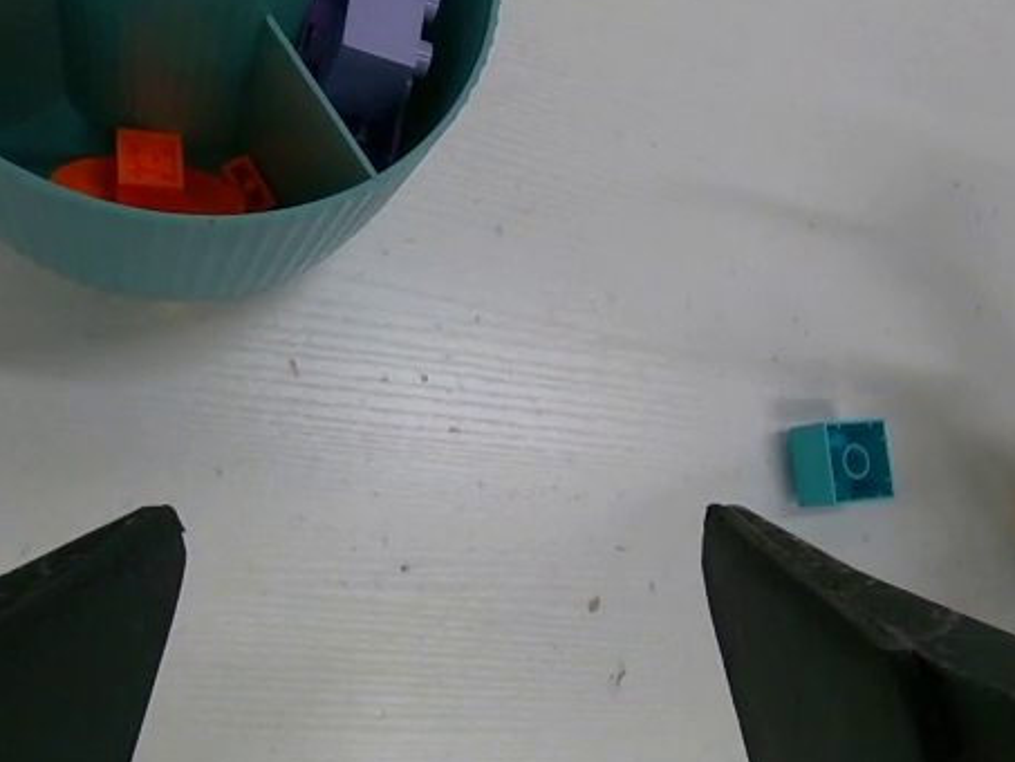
To tow the small teal lego at column 839, row 460 further from the centre of the photo, which side of it should the rope be tied to, left or right? -> right
Is a left pan the correct fix for the small teal lego at column 839, row 460 being off-centre? -> no
